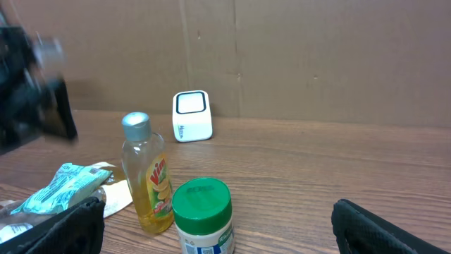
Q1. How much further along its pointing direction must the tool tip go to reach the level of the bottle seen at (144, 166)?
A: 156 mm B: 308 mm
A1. A

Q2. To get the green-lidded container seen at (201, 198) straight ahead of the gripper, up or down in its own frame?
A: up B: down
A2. B

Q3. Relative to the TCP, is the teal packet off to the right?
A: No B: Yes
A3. A

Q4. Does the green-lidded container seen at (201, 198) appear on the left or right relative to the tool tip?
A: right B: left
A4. B

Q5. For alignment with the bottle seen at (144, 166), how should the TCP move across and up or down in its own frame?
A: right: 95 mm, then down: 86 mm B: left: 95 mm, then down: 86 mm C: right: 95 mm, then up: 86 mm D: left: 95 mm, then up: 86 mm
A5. B

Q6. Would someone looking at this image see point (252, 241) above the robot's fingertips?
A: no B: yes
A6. A

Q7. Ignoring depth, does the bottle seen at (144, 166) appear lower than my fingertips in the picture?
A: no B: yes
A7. A

